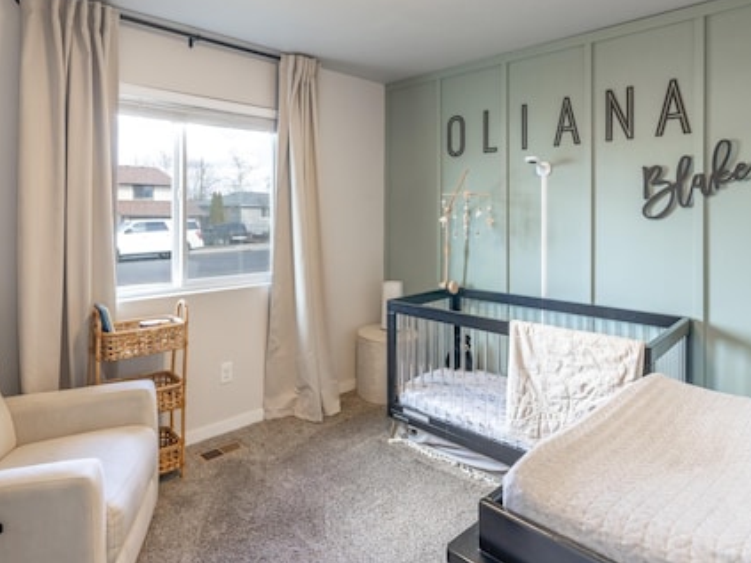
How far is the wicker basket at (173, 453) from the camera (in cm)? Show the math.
Edges: (165, 425), (165, 475)
Actual span ≈ 24.5 cm
Span in pixels = 475 - 425 = 50 px
Focal length ≈ 470 px
Distance from the camera = focal length × actual span / span in pixels = 470 × 24.5 / 50 = 230.3 cm
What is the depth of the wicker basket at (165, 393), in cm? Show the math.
Edges: (165, 370), (165, 412)
Actual span ≈ 20.9 cm
Span in pixels = 412 - 370 = 42 px
Distance from the camera = focal length × actual span / span in pixels = 470 × 20.9 / 42 = 233.9 cm
